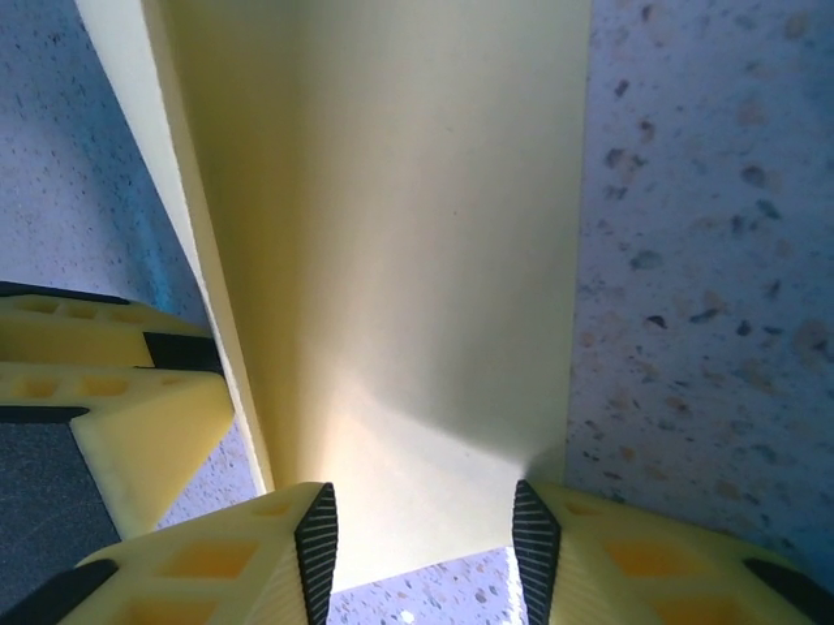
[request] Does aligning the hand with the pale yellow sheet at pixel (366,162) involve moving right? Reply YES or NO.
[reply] NO
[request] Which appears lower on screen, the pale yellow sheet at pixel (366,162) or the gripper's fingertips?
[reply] In the picture, the gripper's fingertips appear lower than the pale yellow sheet at pixel (366,162).
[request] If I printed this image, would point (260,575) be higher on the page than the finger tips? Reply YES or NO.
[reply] NO.
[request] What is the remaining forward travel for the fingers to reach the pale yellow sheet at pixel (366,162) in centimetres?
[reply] The pale yellow sheet at pixel (366,162): 2.5 centimetres.
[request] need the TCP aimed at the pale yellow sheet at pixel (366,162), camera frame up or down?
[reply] Up from the camera's view.
